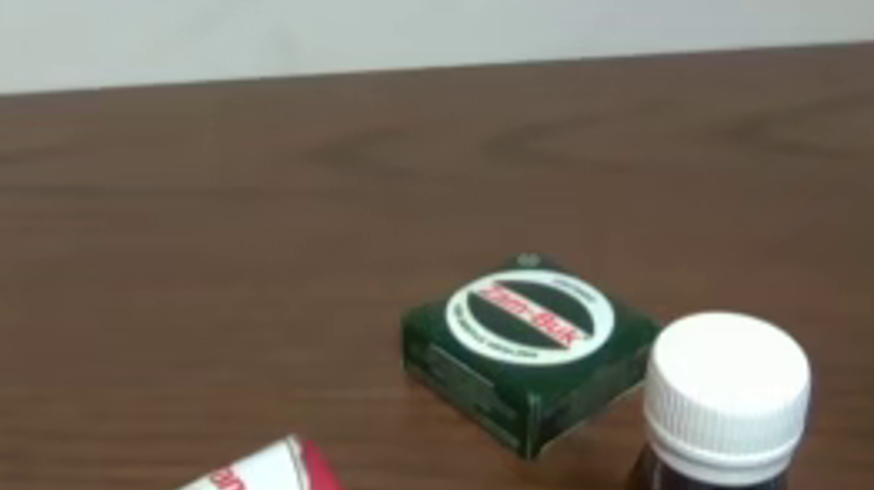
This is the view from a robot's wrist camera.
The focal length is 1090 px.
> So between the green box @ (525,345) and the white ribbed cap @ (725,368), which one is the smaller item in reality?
the white ribbed cap
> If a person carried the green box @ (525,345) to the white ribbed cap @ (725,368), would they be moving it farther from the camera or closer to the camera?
closer
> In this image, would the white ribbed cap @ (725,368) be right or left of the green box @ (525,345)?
right
